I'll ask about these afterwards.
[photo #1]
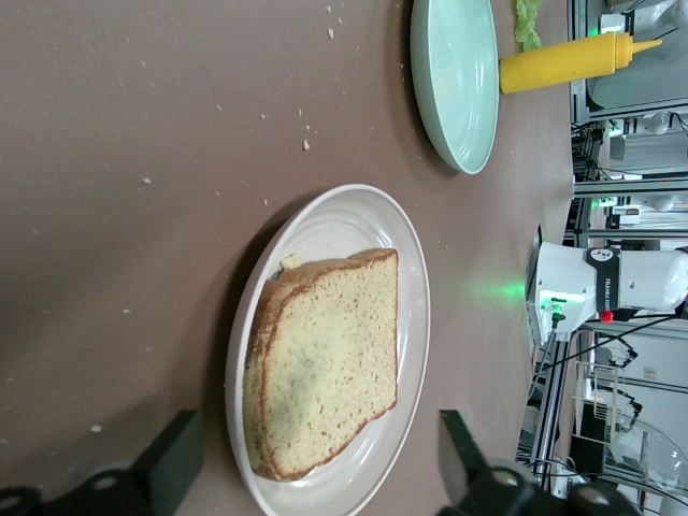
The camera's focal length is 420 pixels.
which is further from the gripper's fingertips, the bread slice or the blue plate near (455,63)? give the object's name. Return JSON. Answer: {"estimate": "blue plate"}
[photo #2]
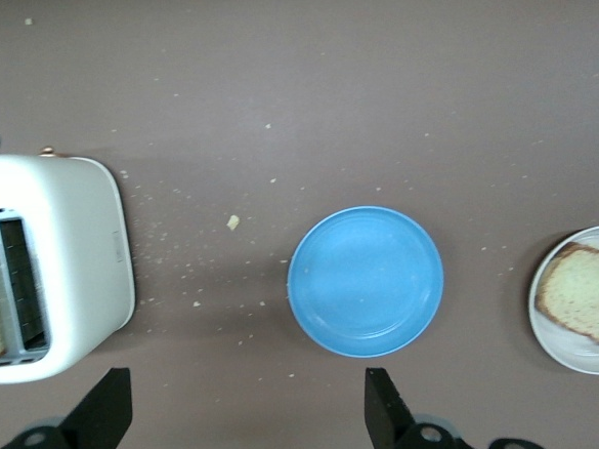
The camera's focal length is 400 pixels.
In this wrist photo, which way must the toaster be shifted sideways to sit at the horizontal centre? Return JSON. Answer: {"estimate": "right"}
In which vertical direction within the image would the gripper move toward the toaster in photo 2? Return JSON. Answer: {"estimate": "up"}
